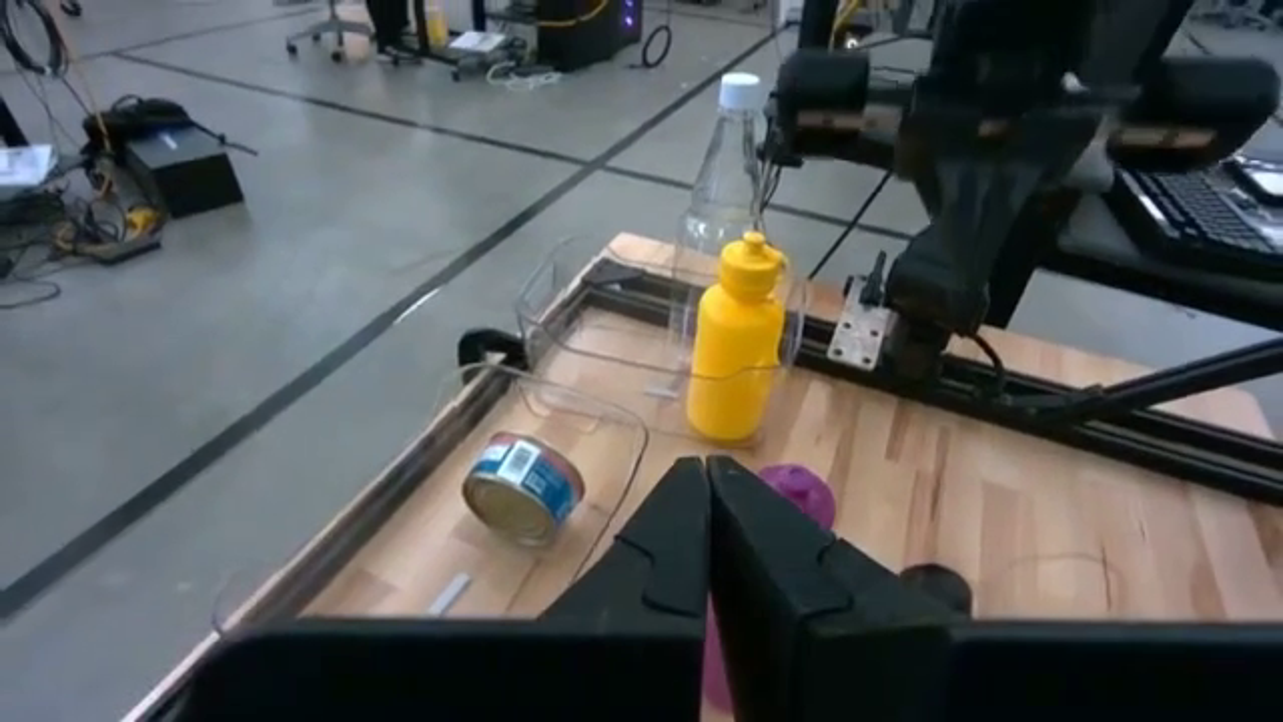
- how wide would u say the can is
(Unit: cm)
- 8 cm
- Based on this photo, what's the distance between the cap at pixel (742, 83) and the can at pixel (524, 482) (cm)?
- 34 cm
